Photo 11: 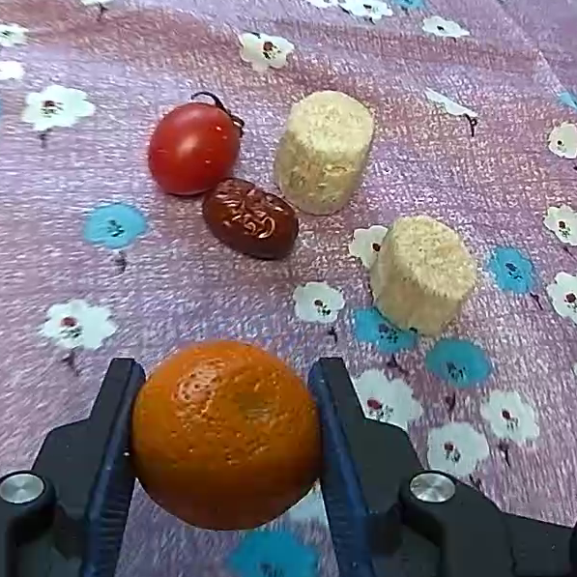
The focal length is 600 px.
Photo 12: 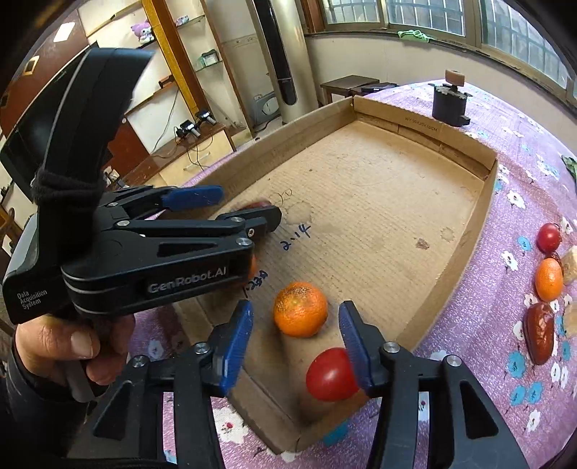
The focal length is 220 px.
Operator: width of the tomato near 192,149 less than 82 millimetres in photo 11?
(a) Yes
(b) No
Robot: a
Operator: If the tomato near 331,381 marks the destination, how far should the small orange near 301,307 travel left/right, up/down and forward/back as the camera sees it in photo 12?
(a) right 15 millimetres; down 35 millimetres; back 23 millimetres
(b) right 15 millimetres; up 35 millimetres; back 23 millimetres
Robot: a
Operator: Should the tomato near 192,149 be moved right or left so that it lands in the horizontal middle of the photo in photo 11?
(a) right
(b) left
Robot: a
